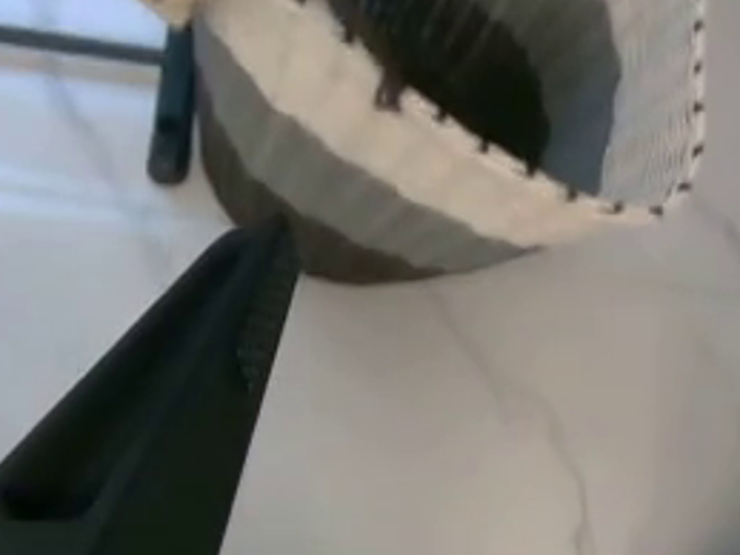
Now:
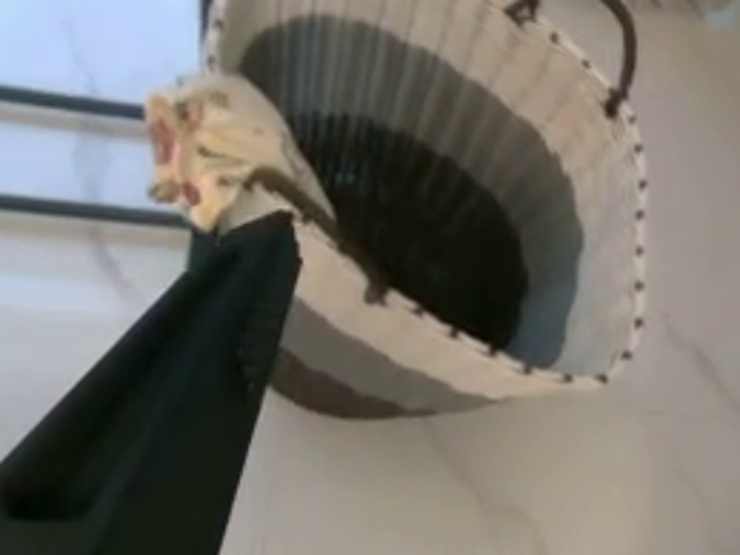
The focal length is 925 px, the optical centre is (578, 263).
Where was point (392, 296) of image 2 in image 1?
[409, 97]
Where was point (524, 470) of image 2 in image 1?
[540, 348]
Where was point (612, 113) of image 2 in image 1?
out of view
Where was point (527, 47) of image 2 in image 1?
out of view
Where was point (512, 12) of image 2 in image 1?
out of view
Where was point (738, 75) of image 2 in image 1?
out of view
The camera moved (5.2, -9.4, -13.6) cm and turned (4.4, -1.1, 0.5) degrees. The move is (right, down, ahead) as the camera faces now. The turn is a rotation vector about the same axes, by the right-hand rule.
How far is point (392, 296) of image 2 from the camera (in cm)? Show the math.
In image 1: (409, 97)
Lens distortion: small
Corrected for the turn = (409, 97) rotated by (-4.4, 1.1, -0.5) degrees = (428, 171)
Shift in y = 171 − 296 = -125 px
Pixels from centre = 171 − 263 = -92 px
Depth = (focal length × move down − pixels from centre × move ahead) / shift = (925 × (-9.4) − (-92) × (-13.6)) / (-125) = (-8695 − 1251.2) / (-125) = -9946.2 / (-125) = 79.6 cm
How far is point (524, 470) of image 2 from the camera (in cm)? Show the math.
In image 1: (540, 348)
Lens distortion: small
Corrected for the turn = (540, 348) rotated by (-4.4, 1.1, -0.5) degrees = (559, 420)
Shift in y = 420 − 470 = -50 px
Pixels from centre = 420 − 263 = 157 px
Depth = (focal length × move down − pixels from centre × move ahead) / shift = (925 × (-9.4) − 157 × (-13.6)) / (-50) = (-8695 − (-2135.2)) / (-50) = -6559.8 / (-50) = 131.2 cm
